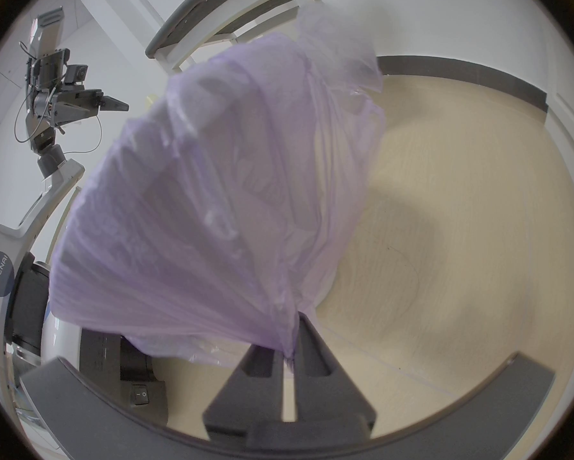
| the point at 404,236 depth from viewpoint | 20.5 cm |
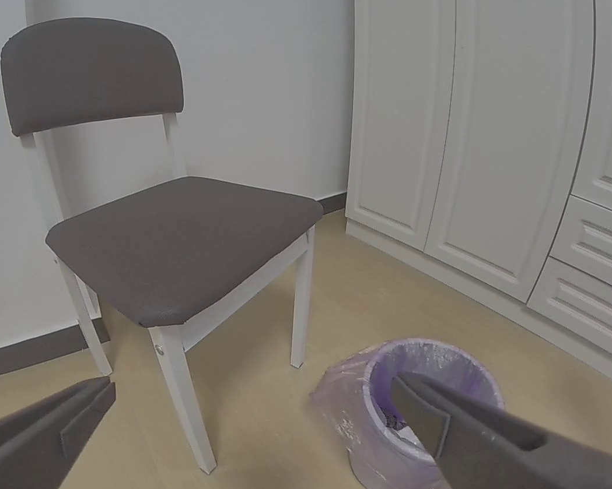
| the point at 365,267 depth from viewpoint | 116.7 cm |
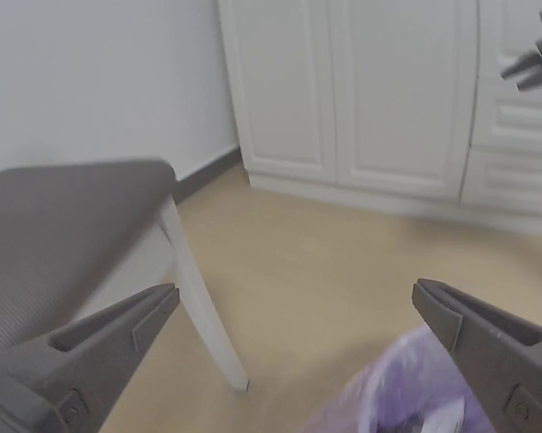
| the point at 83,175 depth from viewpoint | 21.4 cm |
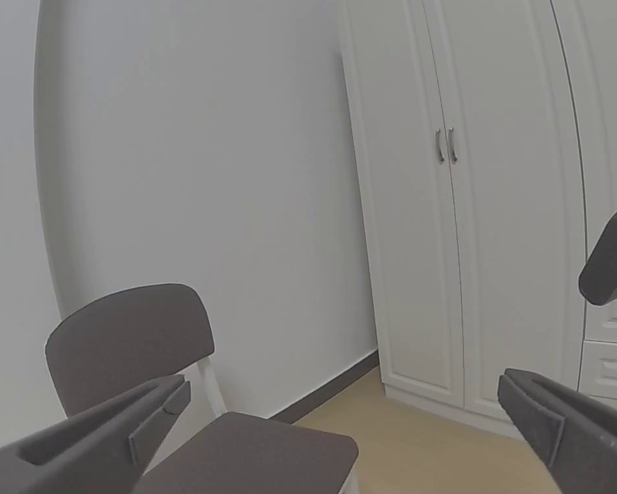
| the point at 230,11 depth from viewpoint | 109.7 cm |
